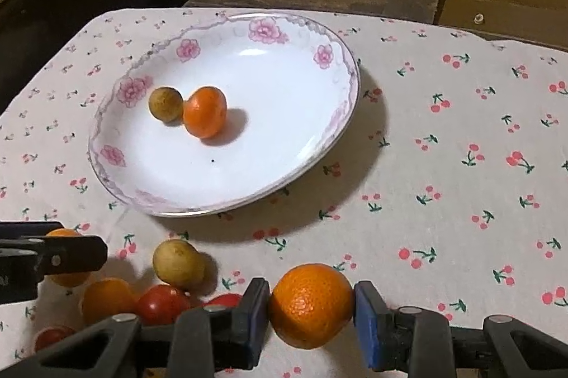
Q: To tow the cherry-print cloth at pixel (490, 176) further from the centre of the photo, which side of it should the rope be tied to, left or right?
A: Right
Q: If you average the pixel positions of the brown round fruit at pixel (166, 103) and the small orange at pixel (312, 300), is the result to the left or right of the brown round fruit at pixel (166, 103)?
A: Right
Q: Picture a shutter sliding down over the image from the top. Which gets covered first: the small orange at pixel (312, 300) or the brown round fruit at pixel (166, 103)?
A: The brown round fruit
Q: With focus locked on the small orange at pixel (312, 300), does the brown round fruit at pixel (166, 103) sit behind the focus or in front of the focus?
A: Behind the focus
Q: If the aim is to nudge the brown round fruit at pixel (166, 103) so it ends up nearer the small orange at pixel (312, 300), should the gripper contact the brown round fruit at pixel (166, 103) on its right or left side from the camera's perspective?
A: Left
